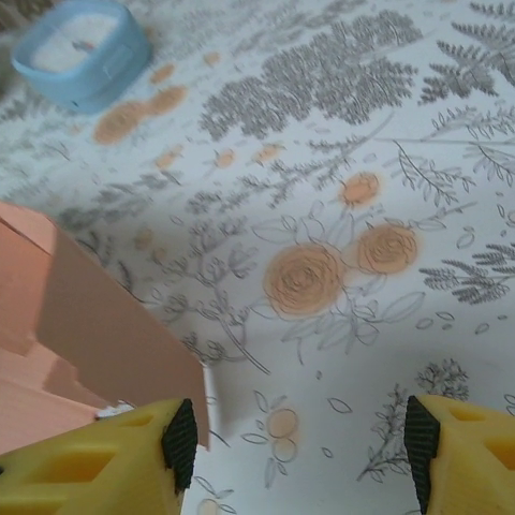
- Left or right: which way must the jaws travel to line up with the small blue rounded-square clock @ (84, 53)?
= left
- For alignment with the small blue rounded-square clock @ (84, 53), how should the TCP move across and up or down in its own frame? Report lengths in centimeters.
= 16.9 left; 7.9 up
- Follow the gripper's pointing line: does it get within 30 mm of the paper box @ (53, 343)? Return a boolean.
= false
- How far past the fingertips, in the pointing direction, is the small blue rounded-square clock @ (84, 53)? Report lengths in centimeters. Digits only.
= 30.3
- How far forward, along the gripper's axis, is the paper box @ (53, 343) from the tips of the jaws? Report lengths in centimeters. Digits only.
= 1.3
